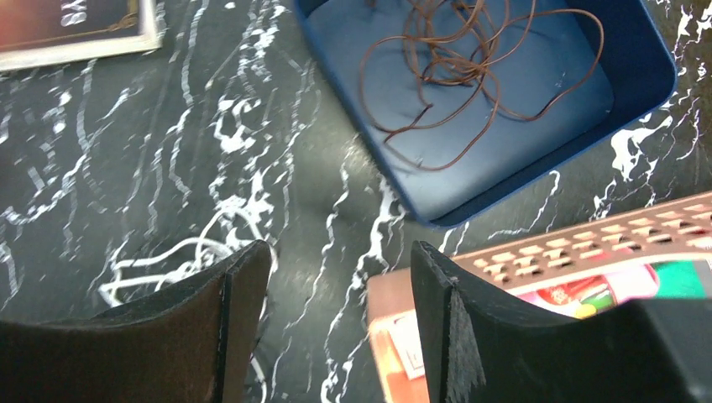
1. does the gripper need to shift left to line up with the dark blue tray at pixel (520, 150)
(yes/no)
No.
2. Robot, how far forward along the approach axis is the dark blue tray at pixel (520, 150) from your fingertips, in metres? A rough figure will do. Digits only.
0.13
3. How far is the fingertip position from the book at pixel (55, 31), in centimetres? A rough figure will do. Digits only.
27
